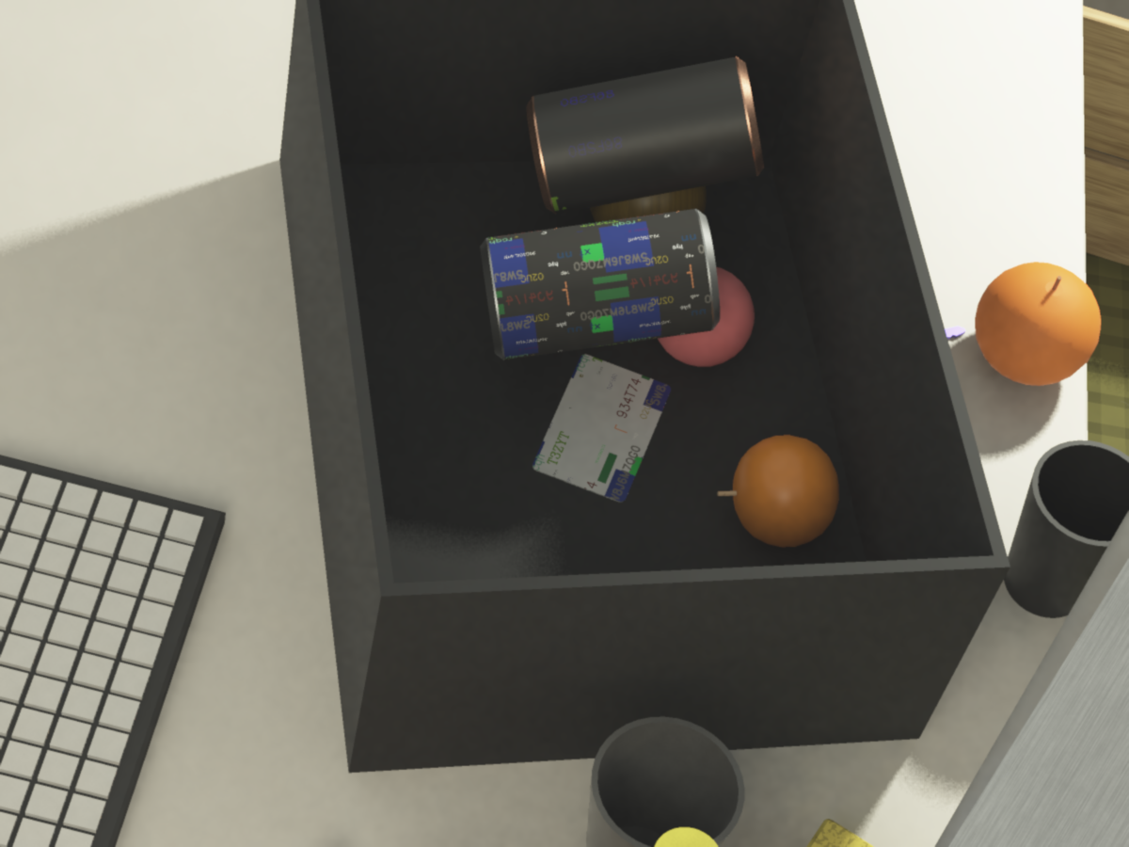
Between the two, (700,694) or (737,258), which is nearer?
(700,694)

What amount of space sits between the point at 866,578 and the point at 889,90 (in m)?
0.502

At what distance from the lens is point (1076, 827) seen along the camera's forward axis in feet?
2.365

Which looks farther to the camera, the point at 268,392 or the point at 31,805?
the point at 268,392

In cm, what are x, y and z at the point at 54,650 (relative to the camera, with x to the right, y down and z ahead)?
(-25.5, 11.3, 137.0)

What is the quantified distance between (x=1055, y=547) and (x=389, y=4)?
1.511 ft

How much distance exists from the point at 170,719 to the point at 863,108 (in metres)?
0.487

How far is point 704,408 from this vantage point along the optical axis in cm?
153.4

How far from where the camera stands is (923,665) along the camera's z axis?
53.88 inches

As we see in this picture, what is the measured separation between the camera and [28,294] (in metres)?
1.514

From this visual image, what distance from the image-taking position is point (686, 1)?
5.001 feet

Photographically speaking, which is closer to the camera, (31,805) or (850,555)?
(31,805)

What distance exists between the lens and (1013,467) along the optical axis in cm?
154.7

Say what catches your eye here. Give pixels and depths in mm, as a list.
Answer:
- card (602, 428): 1515 mm

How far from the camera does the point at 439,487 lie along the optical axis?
147.7 cm

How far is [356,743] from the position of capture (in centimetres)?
135.0

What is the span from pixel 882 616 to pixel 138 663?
37.1 centimetres

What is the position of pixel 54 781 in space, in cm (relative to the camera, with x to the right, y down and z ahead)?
(-24.7, 17.3, 132.9)
